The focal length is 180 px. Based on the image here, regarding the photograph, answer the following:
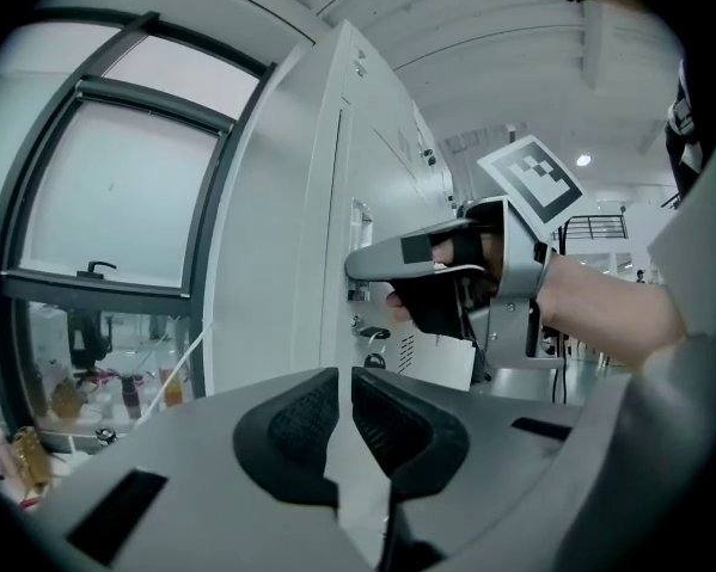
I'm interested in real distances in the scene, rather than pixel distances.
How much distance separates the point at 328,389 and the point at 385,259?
95mm

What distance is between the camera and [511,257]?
0.08m

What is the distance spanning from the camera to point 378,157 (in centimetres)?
25.6

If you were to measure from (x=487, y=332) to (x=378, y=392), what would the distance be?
85 mm

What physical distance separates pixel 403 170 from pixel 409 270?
31.6 cm

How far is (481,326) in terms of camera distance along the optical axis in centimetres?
11.2

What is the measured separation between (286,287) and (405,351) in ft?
0.87

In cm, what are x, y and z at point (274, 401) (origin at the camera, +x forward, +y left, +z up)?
(6.0, 3.2, -4.6)

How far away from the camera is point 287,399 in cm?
6.4

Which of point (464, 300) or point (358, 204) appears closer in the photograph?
point (464, 300)

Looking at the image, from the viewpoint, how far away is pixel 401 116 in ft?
1.17

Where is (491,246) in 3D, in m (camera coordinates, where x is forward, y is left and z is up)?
(0.104, -0.089, 0.026)

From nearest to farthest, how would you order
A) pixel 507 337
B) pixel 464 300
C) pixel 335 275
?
pixel 507 337 < pixel 464 300 < pixel 335 275

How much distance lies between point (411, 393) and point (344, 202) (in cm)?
19.1

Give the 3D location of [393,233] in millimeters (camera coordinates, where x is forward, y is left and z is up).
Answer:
(288, -59, 86)

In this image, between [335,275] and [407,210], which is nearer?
[335,275]

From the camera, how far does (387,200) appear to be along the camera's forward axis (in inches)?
10.77

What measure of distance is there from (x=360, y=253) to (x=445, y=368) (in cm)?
61.0

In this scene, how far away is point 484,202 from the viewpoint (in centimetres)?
9.0

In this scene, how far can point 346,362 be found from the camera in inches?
7.53

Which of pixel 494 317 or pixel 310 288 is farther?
pixel 310 288

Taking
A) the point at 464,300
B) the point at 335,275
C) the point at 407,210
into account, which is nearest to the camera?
the point at 464,300

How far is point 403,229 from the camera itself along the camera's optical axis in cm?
31.7
